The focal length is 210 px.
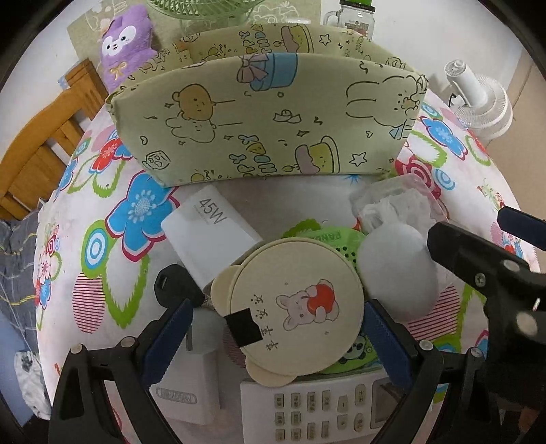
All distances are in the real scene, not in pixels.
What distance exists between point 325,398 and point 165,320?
9.0 cm

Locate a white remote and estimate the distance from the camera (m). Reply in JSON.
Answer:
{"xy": [328, 406], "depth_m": 0.084}

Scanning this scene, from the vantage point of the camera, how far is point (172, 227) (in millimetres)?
123

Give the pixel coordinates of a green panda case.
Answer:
[328, 239]

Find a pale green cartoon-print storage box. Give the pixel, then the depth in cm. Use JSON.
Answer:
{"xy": [269, 120], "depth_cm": 10.4}

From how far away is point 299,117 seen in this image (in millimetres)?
103

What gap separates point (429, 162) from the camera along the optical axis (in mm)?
170

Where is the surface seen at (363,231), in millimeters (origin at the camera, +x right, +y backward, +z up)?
(64, -143, 5)

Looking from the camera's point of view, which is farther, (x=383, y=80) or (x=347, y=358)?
(x=347, y=358)

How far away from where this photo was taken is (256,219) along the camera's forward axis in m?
0.149

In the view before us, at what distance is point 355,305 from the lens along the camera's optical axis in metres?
0.103

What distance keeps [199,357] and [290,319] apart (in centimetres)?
5.3

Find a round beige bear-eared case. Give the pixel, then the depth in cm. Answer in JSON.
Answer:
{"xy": [293, 308], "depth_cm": 10.1}

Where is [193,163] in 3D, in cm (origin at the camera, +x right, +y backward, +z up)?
(-5.9, -13.4, 5.3)

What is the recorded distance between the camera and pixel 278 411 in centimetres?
8.5

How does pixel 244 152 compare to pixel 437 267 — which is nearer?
pixel 437 267

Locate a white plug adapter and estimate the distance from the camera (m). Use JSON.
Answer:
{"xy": [191, 386], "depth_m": 0.086}

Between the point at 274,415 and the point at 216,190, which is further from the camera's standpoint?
the point at 216,190

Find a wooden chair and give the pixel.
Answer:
(37, 150)

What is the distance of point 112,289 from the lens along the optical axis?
0.132 meters

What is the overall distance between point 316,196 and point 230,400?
0.157m

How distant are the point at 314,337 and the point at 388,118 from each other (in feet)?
0.442

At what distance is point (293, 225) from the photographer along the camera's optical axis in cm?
14.6
